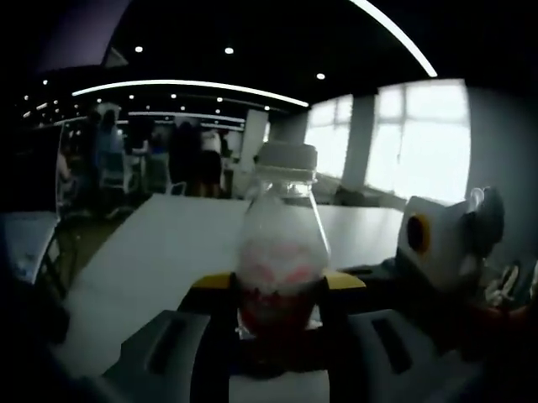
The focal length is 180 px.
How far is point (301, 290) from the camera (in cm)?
8.4
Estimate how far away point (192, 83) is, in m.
3.044
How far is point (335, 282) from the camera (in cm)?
8.8
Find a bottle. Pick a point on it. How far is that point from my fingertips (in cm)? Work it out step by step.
Where the fingertips would meet: pixel (272, 266), depth ≈ 12.4 cm
Bottle: pixel (282, 260), depth ≈ 8.5 cm
Forward = object depth − fingertip depth = 8.5 − 12.4 = -3.9 cm
Right of the fingertips ≈ 0.6 cm
Down from the fingertips ≈ -1.9 cm
Total distance = √(forward² + right² + down²) = √((-3.9)² + 0.6² + (-1.9)²) = 4.4 cm
